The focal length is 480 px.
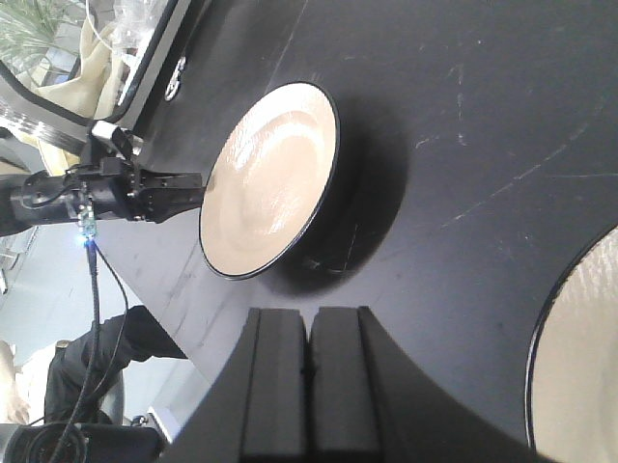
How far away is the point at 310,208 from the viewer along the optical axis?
0.443m

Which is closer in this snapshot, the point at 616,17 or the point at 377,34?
the point at 616,17

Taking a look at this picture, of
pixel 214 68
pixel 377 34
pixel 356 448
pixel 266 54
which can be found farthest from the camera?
pixel 214 68

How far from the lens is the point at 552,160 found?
0.324 metres

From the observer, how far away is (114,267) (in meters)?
0.808

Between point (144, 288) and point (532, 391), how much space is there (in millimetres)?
575

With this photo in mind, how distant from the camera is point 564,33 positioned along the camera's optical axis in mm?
356

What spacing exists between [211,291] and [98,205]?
6.30 inches

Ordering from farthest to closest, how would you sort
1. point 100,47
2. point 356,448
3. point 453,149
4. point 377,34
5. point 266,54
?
point 100,47 → point 266,54 → point 377,34 → point 453,149 → point 356,448

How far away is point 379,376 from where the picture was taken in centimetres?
8.5

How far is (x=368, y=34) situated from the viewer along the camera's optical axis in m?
0.539

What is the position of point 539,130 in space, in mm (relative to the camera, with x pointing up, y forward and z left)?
(61, 340, -163)

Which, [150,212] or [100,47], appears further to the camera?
[100,47]

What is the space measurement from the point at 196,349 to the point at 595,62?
469mm

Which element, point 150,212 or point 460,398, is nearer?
point 460,398

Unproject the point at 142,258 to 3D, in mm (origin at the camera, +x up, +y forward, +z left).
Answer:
(-66, 740, 257)

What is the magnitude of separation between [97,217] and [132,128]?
434 millimetres

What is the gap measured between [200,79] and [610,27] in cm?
66.2

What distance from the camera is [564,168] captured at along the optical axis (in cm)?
31.6

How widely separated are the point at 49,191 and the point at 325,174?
0.998ft

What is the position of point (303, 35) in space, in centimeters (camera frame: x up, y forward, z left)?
(24.5, 64.8, 0.7)

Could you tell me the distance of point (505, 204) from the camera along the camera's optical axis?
0.337 meters

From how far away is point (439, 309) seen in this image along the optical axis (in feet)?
1.131
